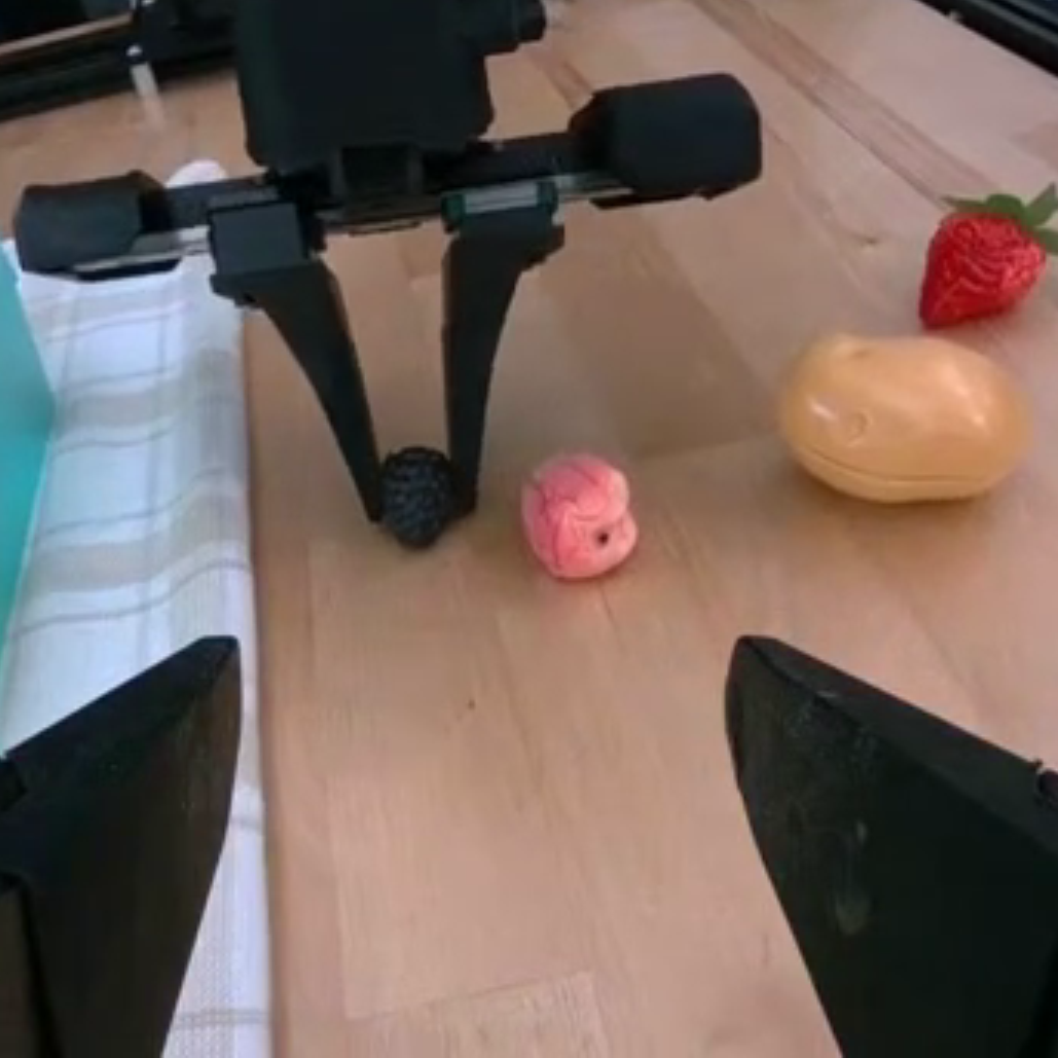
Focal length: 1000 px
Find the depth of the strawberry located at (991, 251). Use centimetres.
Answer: 28.5 cm
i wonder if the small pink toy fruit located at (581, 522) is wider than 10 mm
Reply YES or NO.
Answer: YES
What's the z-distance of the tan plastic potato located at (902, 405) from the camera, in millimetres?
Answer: 233 mm
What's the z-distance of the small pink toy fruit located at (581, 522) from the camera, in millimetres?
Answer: 245 mm
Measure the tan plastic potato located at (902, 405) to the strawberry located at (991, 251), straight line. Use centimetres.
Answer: 8.9 cm
